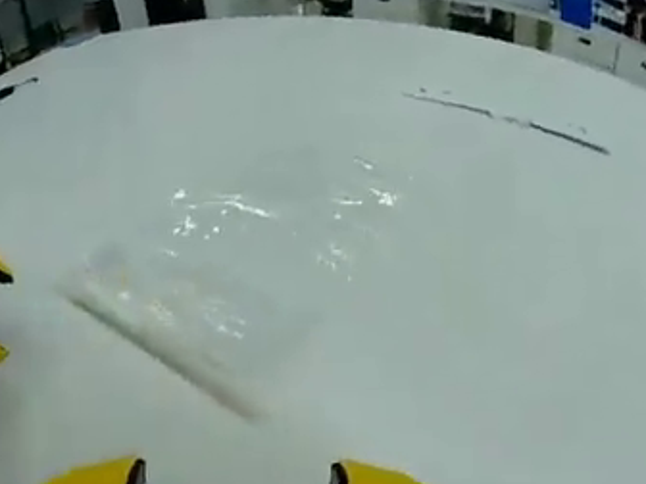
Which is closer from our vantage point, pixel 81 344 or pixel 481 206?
pixel 81 344

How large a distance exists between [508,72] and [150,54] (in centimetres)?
78.3

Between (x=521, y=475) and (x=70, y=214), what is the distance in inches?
15.58

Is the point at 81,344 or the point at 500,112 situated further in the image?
the point at 500,112

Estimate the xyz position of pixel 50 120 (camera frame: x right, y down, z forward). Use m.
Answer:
(-0.446, -0.218, 0.550)

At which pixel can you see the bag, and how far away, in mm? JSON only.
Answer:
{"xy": [214, 283], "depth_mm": 253}

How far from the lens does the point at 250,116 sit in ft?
1.53

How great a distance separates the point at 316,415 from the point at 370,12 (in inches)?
90.06

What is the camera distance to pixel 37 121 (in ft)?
1.81

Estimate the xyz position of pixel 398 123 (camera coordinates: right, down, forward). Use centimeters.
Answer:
(8.9, -13.2, 44.0)

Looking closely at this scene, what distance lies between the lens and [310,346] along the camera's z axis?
21.6 centimetres

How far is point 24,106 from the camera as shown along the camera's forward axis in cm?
65.5

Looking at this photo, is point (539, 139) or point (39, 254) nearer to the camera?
point (39, 254)

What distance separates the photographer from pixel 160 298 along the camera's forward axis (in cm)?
24.1

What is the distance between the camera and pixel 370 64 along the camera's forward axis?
2.101ft

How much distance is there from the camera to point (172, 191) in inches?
13.43

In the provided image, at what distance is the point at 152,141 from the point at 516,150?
16.12 inches

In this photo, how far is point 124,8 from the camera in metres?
2.11
